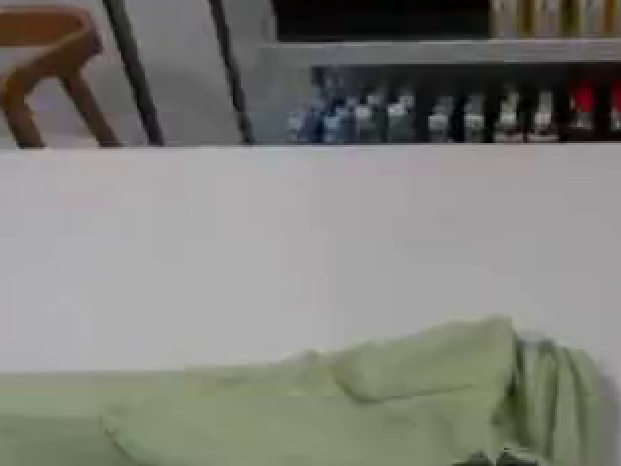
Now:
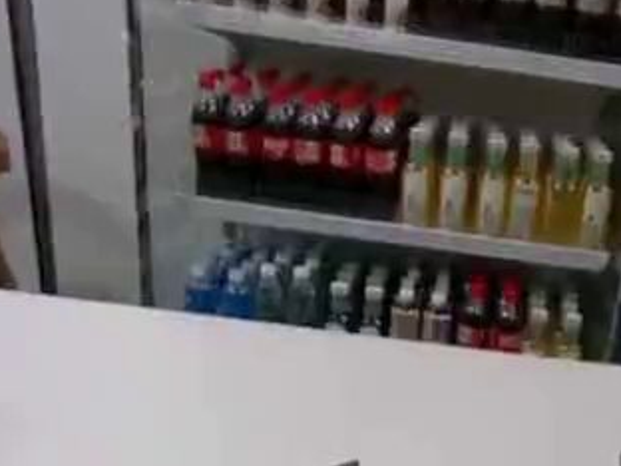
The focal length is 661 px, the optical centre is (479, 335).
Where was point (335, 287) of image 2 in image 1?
[433, 122]
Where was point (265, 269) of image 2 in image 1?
[360, 113]
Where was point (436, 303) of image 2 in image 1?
[541, 124]
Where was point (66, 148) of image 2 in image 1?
[150, 21]
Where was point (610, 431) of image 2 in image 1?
out of view
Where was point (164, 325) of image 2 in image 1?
[263, 161]
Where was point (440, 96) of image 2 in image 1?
out of view
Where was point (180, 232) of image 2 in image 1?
[271, 88]
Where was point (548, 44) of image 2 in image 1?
out of view
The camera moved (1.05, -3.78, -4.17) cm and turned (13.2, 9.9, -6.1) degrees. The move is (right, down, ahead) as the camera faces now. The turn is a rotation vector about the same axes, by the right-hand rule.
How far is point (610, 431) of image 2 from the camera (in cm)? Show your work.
In image 1: out of view, so can't triangulate
Estimated depth ≈ 55.3 cm
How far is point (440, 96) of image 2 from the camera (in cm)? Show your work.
In image 1: out of view, so can't triangulate
Estimated depth ≈ 158.1 cm
